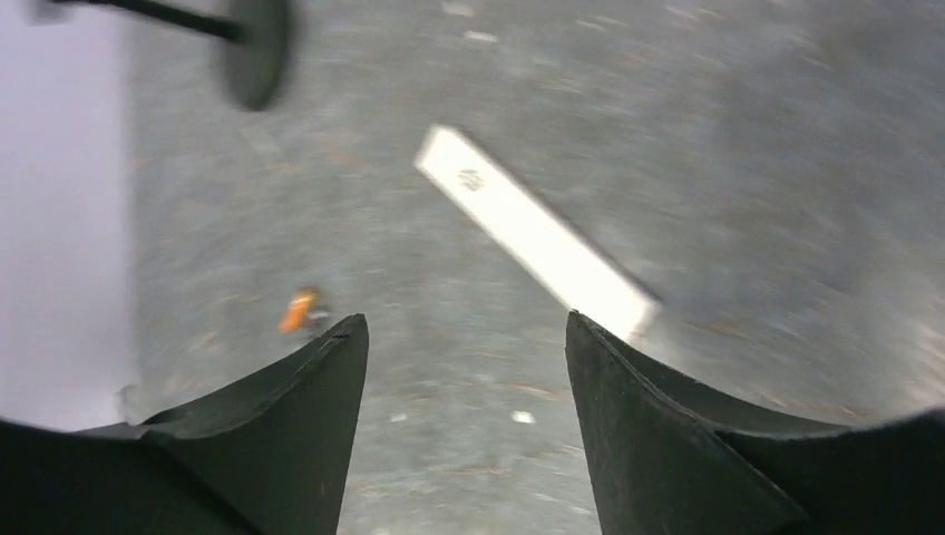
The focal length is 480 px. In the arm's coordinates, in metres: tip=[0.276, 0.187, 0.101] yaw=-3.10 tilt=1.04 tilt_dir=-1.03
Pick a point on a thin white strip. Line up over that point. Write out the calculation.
Thin white strip: pixel (516, 220)
Going straight down, the gripper lands at: (594, 301)
Error right in the image: about -0.041 m
Error up in the image: about 0.039 m
Image right, in the arm's axes = (cos(yaw), sin(yaw)) = (cos(-3.10), sin(-3.10)) = (-0.999, -0.042)
Image up, in the arm's axes = (-sin(yaw), cos(yaw)) = (0.042, -0.999)
Move = error right * image right + error up * image up = -0.041 * (-0.999, -0.042) + 0.039 * (0.042, -0.999) = (0.043, -0.037) m
Goal = tip + move = (0.276, 0.187) + (0.043, -0.037) = (0.319, 0.150) m
Distance to move = sqrt(0.043^2 + (-0.037)^2) = 0.057 m
Lined up to begin with (within 0.02 m)? 0.057 >= 0.02, so no
